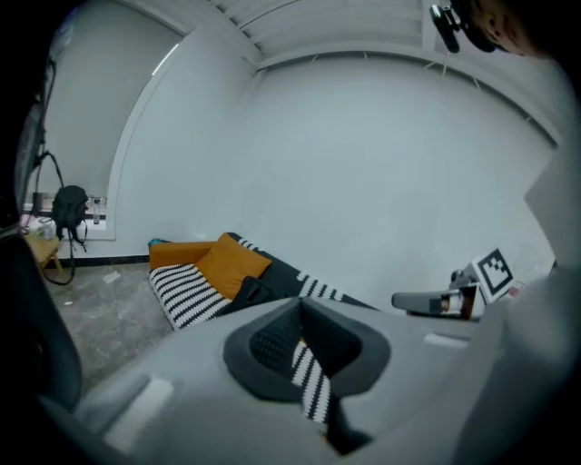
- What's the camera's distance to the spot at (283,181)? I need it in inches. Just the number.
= 41
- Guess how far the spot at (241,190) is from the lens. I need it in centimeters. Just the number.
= 122
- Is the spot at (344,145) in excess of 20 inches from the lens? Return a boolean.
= True
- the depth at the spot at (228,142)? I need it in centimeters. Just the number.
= 136
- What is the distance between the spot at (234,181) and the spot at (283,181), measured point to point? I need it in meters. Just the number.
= 0.57
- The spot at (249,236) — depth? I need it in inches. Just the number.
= 46
